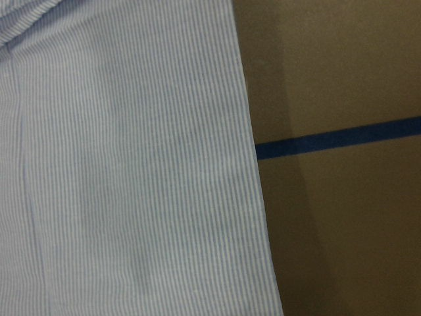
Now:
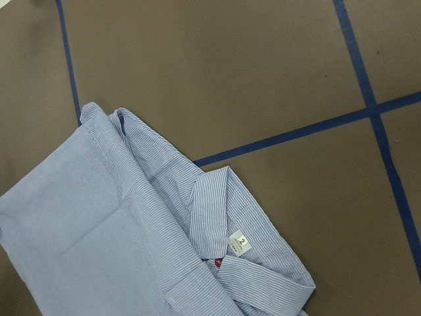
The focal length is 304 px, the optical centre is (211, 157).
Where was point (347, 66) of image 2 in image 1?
out of view
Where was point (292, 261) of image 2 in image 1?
out of view
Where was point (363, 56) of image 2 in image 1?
out of view
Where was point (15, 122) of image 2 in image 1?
out of view
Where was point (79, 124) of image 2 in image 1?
out of view
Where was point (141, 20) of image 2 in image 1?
out of view
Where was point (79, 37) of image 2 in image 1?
out of view
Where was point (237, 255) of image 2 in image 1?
out of view
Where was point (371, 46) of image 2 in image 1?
out of view
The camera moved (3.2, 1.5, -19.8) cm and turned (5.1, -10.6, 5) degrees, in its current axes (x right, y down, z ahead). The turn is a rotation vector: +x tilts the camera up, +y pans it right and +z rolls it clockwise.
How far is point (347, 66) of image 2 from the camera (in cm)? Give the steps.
Same point in image 1: out of view, so can't triangulate
Estimated depth ≈ 32.7 cm
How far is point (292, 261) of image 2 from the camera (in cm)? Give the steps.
Same point in image 1: out of view, so can't triangulate
Estimated depth ≈ 33.3 cm
